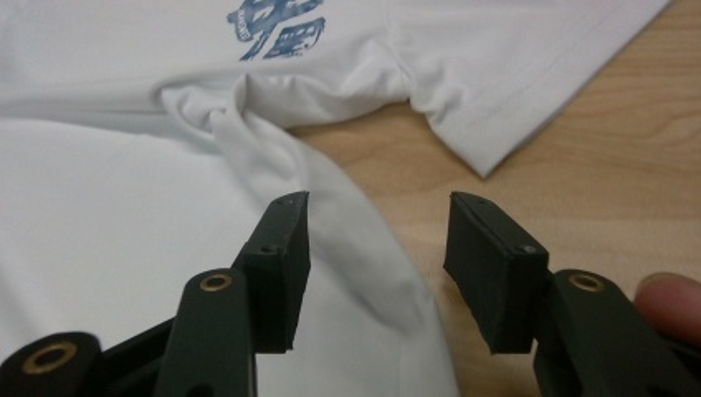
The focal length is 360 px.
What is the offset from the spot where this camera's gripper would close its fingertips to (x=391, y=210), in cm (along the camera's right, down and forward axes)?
(0.6, -0.2, 2.1)

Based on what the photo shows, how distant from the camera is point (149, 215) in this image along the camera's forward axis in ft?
0.510

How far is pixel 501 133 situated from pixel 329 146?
6.8 cm

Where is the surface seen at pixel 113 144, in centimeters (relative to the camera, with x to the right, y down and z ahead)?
(-12.0, -2.7, 18.2)

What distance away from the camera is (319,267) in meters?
0.111

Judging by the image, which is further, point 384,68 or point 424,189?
point 384,68

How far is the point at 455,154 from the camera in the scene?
13.9 cm

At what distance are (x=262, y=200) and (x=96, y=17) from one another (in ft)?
0.711

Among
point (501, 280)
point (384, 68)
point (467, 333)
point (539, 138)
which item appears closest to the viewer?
point (501, 280)

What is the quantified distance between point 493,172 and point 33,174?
0.221m

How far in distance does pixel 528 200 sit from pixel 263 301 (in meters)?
0.097

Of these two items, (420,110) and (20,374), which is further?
(420,110)

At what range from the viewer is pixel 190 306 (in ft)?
0.202

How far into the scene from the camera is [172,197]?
15.8cm

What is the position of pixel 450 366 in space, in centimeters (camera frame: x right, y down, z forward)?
(3.0, 5.0, 10.6)

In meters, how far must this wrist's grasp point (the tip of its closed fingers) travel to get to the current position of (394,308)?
0.030

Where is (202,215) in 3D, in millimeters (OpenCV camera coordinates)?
(-61, 7, 149)

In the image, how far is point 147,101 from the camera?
175 millimetres

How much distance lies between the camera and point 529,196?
125mm

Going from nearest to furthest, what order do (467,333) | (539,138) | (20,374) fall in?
1. (20,374)
2. (467,333)
3. (539,138)

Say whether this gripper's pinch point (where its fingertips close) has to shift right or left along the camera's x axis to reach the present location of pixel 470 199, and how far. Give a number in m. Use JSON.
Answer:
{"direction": "right", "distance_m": 0.022}

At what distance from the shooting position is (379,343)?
0.113 metres

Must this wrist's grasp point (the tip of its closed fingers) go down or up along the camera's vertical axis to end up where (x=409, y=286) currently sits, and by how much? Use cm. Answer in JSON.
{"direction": "down", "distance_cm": 2.2}

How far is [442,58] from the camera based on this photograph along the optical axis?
0.159 meters

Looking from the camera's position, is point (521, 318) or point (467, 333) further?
point (467, 333)

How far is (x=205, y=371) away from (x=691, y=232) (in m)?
0.139
